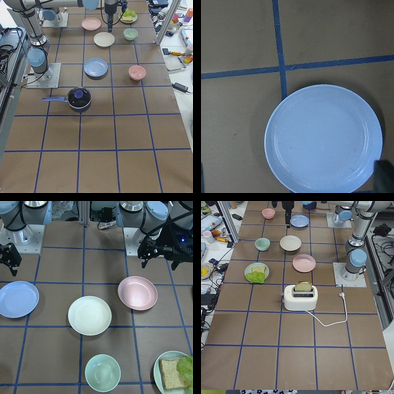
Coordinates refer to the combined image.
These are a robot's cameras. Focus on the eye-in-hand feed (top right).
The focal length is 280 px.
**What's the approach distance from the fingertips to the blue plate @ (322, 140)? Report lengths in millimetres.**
324 millimeters

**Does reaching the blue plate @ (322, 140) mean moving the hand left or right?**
right

